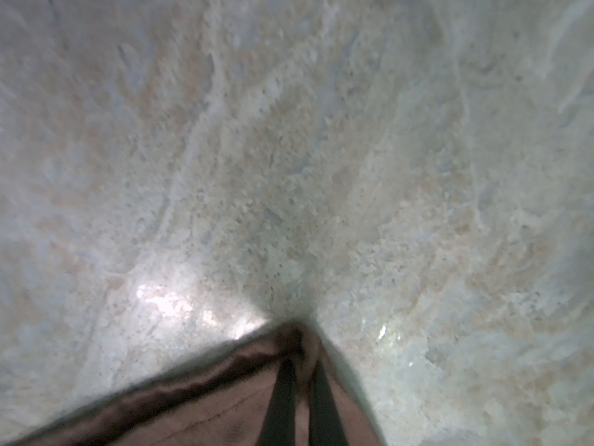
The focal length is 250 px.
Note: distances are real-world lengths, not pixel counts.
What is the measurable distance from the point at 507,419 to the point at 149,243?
0.191 m

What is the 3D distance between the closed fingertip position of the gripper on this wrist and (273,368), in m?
0.011

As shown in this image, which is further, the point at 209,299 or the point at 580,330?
the point at 580,330

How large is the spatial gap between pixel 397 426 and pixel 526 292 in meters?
0.084

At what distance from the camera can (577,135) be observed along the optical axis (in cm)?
8.5

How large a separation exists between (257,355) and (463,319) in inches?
3.45

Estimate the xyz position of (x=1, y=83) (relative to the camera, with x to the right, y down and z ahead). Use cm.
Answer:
(-7.6, -3.4, 6.5)

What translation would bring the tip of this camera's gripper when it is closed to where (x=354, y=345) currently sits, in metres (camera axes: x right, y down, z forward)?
(0.024, -0.005, 0.011)

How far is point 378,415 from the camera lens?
0.388 ft

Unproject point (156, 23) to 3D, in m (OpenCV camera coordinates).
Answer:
(-0.036, -0.047, 0.065)

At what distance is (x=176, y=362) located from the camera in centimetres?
9.7

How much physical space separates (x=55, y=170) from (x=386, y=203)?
0.333ft

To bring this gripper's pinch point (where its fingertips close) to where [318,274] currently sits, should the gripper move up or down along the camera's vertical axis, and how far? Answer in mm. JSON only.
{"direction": "up", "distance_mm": 35}

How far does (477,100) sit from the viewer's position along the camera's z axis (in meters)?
0.078

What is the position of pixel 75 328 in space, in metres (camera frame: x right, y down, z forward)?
(-0.079, 0.035, 0.088)

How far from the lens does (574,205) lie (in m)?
0.093

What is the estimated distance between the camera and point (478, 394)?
0.398 feet

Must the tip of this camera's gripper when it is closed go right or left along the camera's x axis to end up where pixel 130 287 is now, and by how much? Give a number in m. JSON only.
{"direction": "left", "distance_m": 0.057}

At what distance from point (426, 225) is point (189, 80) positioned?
0.087 m

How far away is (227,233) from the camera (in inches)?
3.27

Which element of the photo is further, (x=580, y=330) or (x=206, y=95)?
(x=580, y=330)

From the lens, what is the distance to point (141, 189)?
76 millimetres

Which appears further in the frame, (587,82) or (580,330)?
(580,330)

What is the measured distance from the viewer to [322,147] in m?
0.078

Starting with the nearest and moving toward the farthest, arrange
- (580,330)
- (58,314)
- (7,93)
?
(7,93), (58,314), (580,330)

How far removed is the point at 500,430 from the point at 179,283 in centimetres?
18.0

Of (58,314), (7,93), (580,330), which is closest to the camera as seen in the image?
(7,93)
